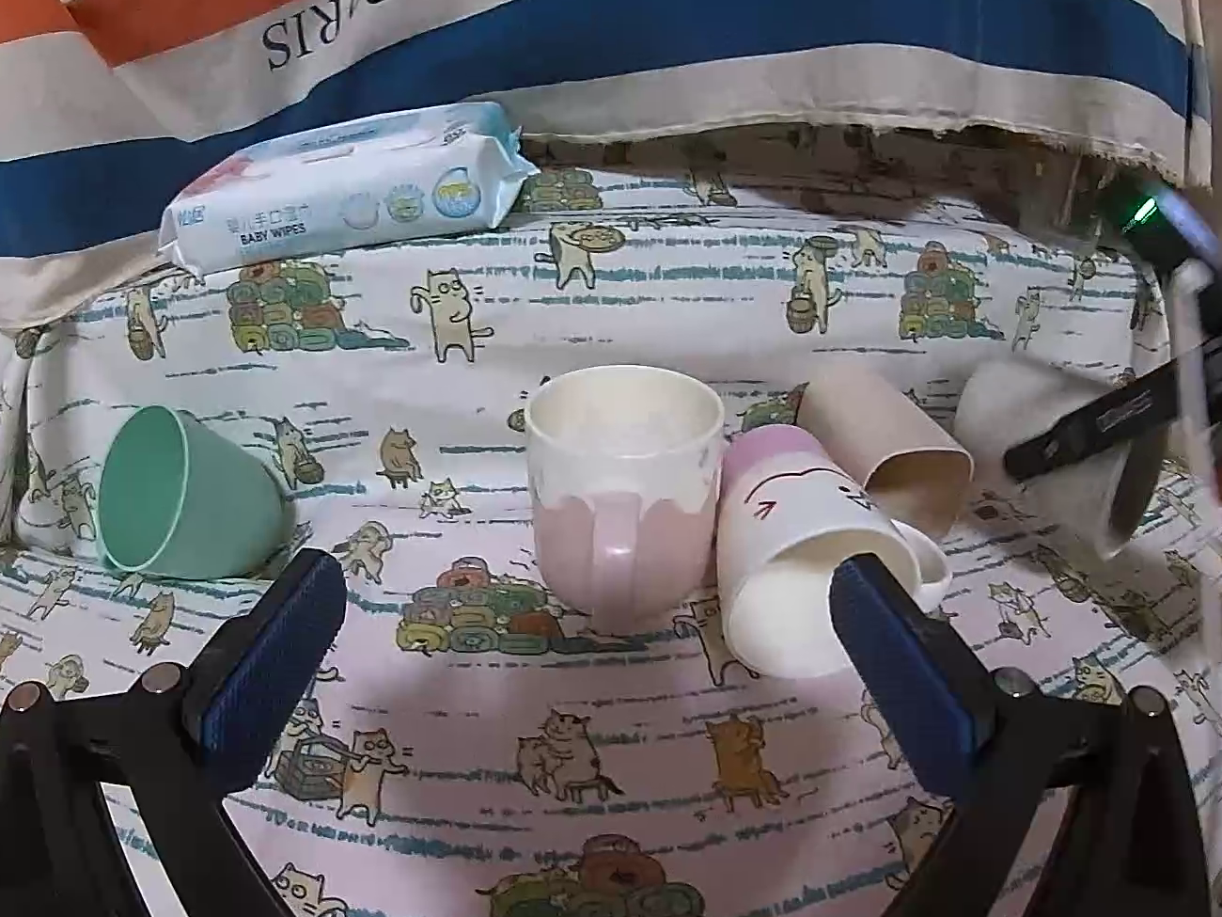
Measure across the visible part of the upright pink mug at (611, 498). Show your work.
True span ≈ 7.5 cm
Edge pixels: (530, 498), (717, 498)
Span in the image = 717 - 530 = 187 px
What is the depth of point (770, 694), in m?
0.200
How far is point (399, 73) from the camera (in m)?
0.320
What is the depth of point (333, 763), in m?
0.169
